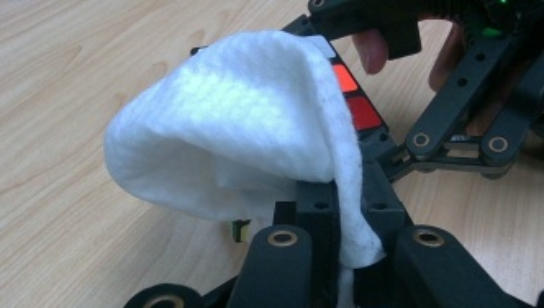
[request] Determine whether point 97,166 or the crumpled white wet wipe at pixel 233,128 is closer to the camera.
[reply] the crumpled white wet wipe at pixel 233,128
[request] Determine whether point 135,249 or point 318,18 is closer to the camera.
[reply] point 318,18
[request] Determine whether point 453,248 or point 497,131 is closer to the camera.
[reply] point 453,248
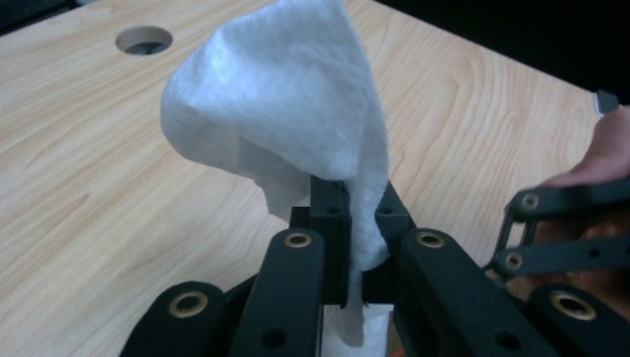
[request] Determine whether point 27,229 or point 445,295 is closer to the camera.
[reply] point 445,295
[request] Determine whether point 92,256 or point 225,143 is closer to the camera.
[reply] point 225,143
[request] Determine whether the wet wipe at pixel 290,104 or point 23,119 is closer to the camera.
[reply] the wet wipe at pixel 290,104
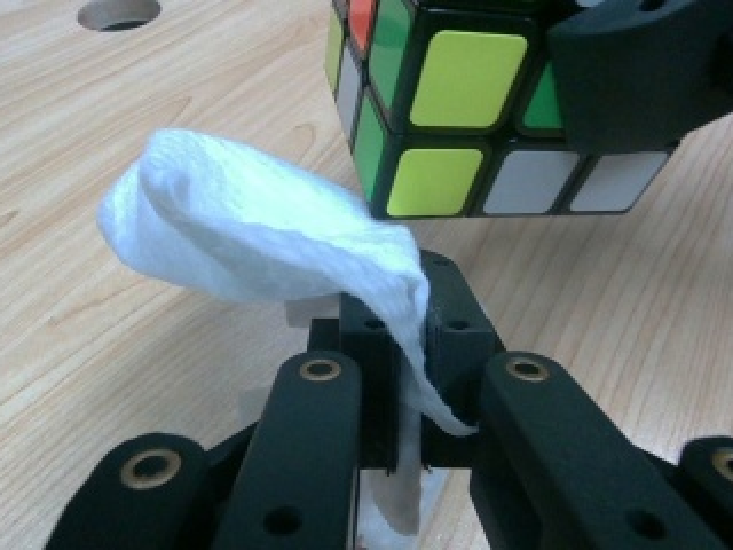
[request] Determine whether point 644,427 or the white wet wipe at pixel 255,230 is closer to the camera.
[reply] the white wet wipe at pixel 255,230
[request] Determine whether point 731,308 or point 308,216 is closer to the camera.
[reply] point 308,216
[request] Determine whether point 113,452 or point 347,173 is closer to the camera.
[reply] point 113,452
